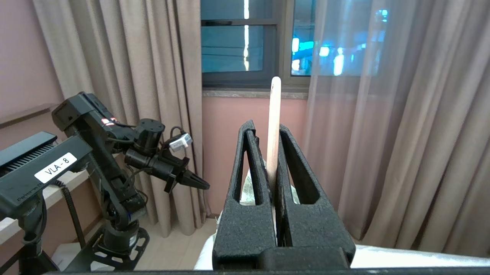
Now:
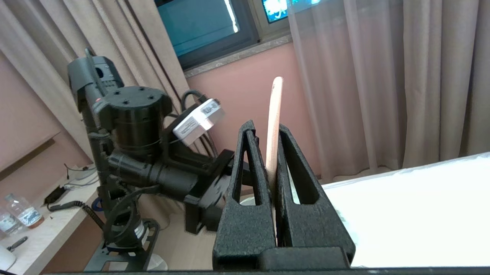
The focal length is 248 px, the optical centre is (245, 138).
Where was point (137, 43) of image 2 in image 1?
[171, 53]
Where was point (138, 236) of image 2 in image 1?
[130, 245]
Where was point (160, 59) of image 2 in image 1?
[186, 73]
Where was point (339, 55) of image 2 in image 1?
[342, 125]
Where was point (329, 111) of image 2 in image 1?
[317, 169]
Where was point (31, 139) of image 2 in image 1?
[30, 101]
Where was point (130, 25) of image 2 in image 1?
[172, 35]
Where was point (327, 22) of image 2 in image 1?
[341, 95]
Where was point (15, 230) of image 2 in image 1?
out of view
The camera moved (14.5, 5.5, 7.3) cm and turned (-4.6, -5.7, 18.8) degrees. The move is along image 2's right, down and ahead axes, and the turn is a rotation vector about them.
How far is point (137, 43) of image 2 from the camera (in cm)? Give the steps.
Same point in image 1: (171, 53)
Lens distortion: small
Corrected for the turn = (171, 53) rotated by (4.6, 5.7, -18.8) degrees = (169, 58)
Parallax in x = 169 − 137 = 32 px
Pixels from centre = 169 − 245 = -76 px
Depth = (focal length × move right − pixels from centre × move ahead) / parallax = (248 × 14.5 − (-76) × 7.3) / 32 = (3596 − (-554.8)) / 32 = 4150.8 / 32 = 129.7 cm
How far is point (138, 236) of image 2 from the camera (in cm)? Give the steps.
Same point in image 1: (130, 245)
Lens distortion: small
Corrected for the turn = (130, 245) rotated by (4.6, 5.7, -18.8) degrees = (196, 244)
Parallax in x = 196 − 138 = 58 px
Pixels from centre = 196 − 245 = -49 px
Depth = (focal length × move right − pixels from centre × move ahead) / parallax = (248 × 14.5 − (-49) × 7.3) / 58 = (3596 − (-357.7)) / 58 = 3953.7 / 58 = 68.2 cm
